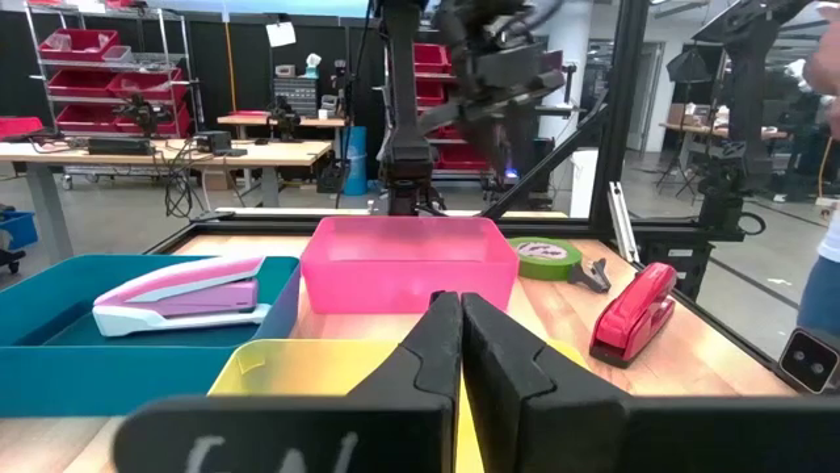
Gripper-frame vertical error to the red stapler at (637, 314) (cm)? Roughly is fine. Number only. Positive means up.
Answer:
-16
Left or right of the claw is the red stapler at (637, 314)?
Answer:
right
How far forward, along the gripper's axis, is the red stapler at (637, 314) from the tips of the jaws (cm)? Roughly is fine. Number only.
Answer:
27
